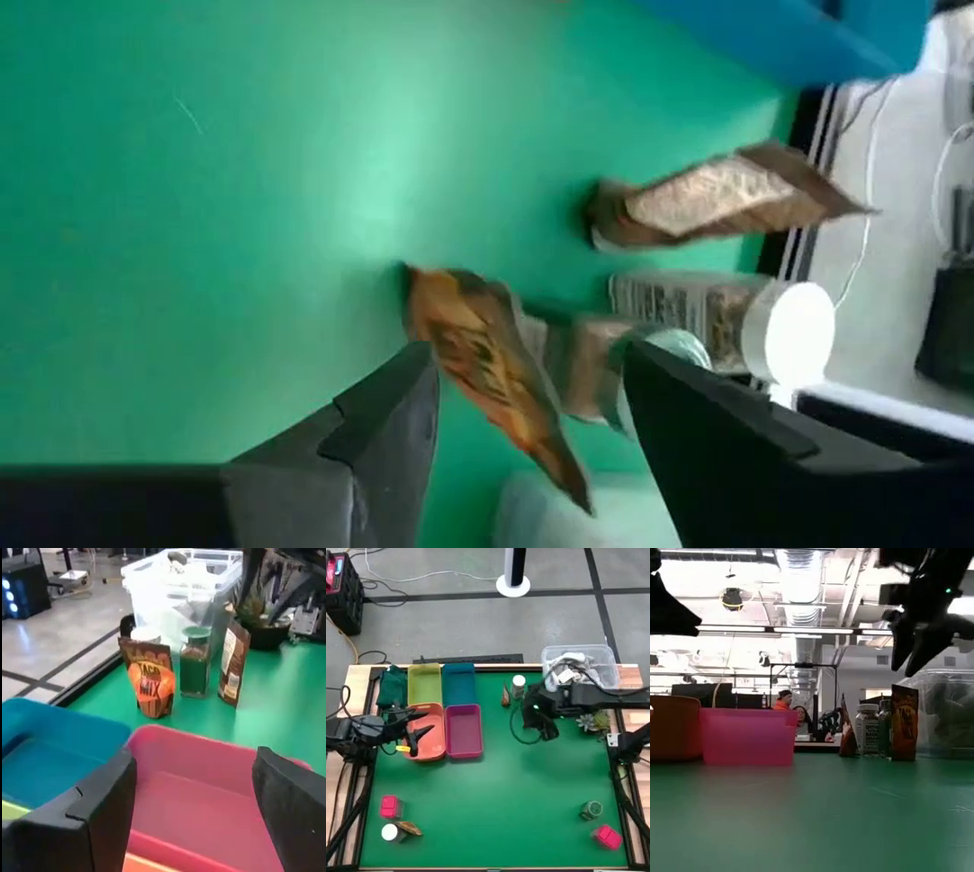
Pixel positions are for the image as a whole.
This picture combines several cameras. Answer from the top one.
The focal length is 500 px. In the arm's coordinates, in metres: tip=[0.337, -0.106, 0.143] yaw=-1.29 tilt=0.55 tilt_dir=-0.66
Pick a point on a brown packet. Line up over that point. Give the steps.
Brown packet: pixel (492, 366)
Where the gripper would land: (384, 303)
Gap right in the picture: about 0.015 m
Gap up in the picture: about -0.015 m
Picture right, in the arm's axes = (cos(yaw), sin(yaw)) = (cos(-1.29), sin(-1.29)) = (0.277, -0.961)
Picture up, in the arm's axes = (-sin(yaw), cos(yaw)) = (0.961, 0.277)
Move = gap right * picture right + gap up * picture up = 0.015 * (0.277, -0.961) + (-0.015) * (0.961, 0.277) = (-0.010, -0.019) m
Target = tip + move = (0.337, -0.106) + (-0.010, -0.019) = (0.327, -0.125) m
Length of the move = sqrt((-0.010)^2 + (-0.019)^2) = 0.021 m
Already lined up (within 0.02 m)? 0.021 >= 0.02, so no
